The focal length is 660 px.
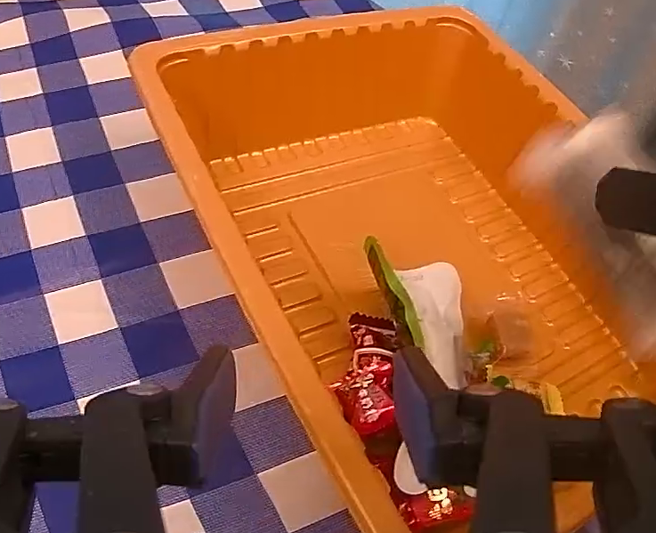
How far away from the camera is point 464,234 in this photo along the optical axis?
0.354m

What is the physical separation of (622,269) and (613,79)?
1082 mm

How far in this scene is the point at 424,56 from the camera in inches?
14.96

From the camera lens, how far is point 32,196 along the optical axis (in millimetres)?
312

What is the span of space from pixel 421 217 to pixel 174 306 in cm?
14.2

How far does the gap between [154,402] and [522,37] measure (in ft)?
3.756

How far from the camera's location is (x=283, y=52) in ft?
1.086

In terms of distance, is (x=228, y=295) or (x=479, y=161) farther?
(x=479, y=161)

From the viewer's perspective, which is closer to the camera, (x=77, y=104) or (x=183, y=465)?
(x=183, y=465)

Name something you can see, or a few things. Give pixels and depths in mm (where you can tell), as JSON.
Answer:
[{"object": "green-and-white packet", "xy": [425, 304], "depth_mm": 270}, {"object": "orange plastic tray", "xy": [336, 28], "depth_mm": 341}, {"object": "blurred silvery-white packet", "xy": [559, 171]}]

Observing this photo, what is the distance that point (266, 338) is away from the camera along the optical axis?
217mm

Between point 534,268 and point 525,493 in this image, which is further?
point 534,268

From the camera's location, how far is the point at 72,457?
9.0 cm

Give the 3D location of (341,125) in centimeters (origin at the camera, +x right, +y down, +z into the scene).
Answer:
(0.8, -8.1, 37.9)

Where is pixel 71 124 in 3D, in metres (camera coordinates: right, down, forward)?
(-0.144, -0.078, 0.346)

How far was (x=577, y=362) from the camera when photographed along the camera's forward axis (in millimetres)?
313

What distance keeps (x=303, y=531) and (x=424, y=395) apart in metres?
0.154

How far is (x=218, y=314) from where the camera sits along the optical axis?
0.294 meters
